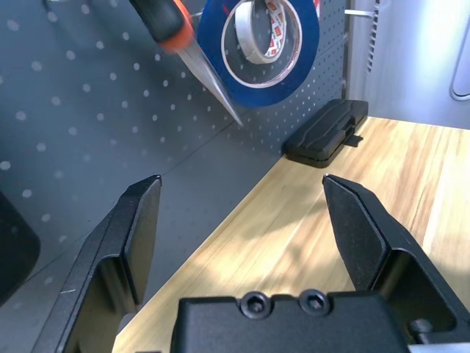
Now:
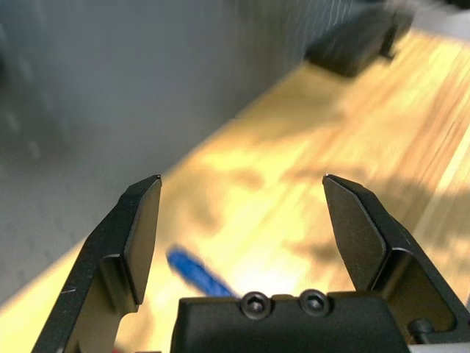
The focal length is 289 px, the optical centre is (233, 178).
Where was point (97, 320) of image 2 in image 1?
on the gripper
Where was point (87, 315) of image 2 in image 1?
on the gripper
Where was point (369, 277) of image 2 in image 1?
on the gripper
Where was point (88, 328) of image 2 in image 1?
on the gripper
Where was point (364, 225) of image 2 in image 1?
on the gripper
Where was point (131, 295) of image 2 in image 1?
on the gripper
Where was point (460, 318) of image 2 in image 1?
on the gripper
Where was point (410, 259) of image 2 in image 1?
on the gripper
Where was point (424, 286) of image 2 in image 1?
on the gripper
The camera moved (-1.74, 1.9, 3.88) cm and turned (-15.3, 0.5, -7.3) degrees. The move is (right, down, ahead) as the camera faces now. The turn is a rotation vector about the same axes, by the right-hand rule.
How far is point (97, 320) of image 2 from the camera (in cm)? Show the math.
Match in image 1: it moves with the camera, so can't triangulate
Depth by eye ≈ 7.5 cm
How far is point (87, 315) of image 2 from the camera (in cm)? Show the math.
Match in image 1: it moves with the camera, so can't triangulate
Depth by eye ≈ 6.9 cm
